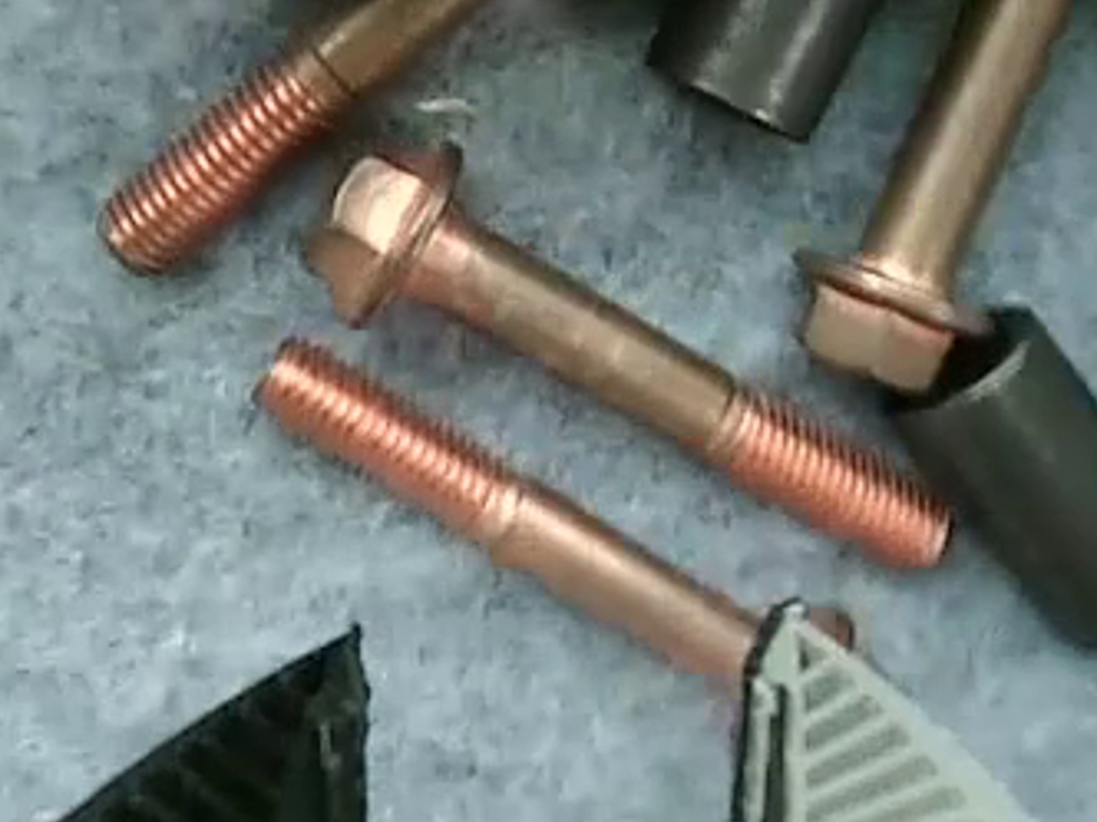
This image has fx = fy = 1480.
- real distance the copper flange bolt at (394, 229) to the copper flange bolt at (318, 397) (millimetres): 22
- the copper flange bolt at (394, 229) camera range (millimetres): 144
